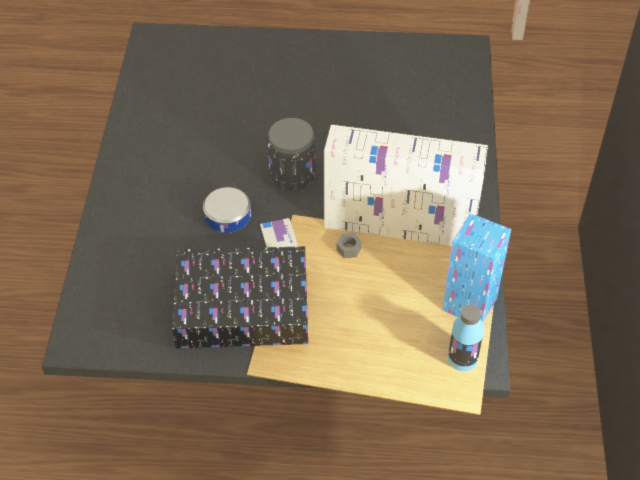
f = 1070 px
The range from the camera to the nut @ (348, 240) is 1.90 m.
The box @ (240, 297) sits 1.76 m from the camera.
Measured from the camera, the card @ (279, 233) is 1.92 m away.
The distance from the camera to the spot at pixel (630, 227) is 2.19 m.
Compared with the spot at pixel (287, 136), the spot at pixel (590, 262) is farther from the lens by 0.64 m.
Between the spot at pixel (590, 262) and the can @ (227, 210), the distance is 1.05 m.
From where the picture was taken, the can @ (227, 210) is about 1.91 m away.
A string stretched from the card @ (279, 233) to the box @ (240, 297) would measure 0.20 m.
